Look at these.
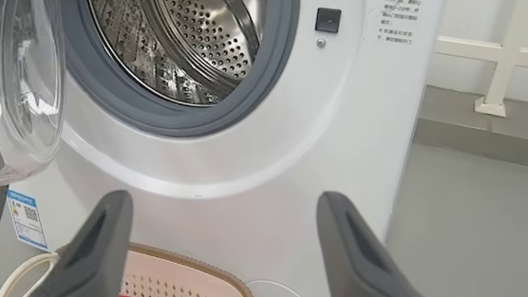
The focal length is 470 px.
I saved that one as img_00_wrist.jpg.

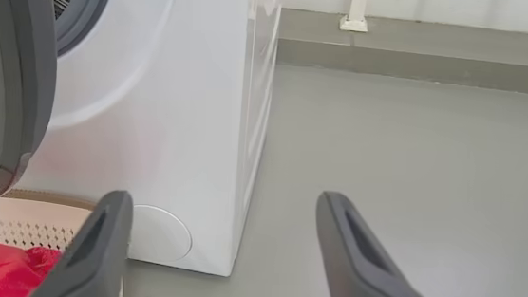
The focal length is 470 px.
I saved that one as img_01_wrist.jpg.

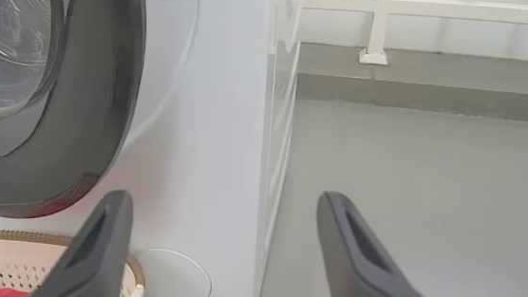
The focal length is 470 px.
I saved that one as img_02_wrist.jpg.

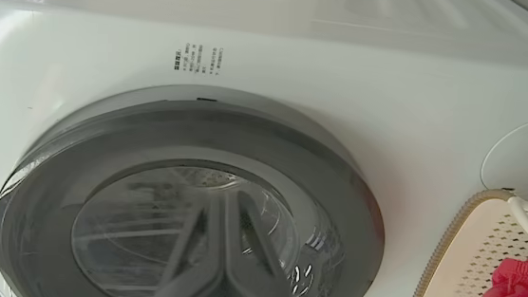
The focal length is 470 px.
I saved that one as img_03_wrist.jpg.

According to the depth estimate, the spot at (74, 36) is 44.6 centimeters from the camera.
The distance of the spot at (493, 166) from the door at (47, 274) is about 58.2 centimeters.
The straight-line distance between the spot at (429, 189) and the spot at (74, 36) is 44.7 centimeters.
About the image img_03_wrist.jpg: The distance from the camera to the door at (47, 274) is 59.6 centimeters.
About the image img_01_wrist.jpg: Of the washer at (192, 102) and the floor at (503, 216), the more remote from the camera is the floor.
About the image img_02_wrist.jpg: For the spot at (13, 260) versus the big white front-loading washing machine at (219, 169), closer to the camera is the big white front-loading washing machine at (219, 169).
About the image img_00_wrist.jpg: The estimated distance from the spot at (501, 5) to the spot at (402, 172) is 104.6 centimeters.
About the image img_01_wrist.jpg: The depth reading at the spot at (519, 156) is 104.0 centimeters.
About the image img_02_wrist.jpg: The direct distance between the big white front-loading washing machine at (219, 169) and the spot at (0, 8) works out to 30.3 centimeters.
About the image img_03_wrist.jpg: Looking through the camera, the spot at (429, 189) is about 59.9 centimeters away.
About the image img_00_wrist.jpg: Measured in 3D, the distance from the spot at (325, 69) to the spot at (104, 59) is 33.0 centimeters.
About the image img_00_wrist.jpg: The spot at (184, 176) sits 61.3 centimeters from the camera.
